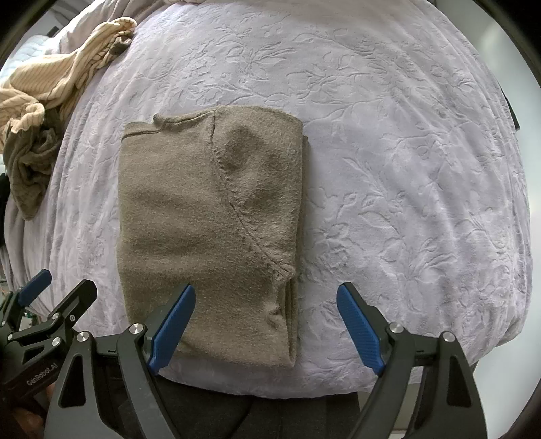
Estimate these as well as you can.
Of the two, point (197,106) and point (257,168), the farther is point (197,106).
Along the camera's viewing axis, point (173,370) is 22.3cm out.
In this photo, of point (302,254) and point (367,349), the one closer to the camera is point (367,349).
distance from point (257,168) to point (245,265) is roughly 8.7cm
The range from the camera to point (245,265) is 17.9cm.
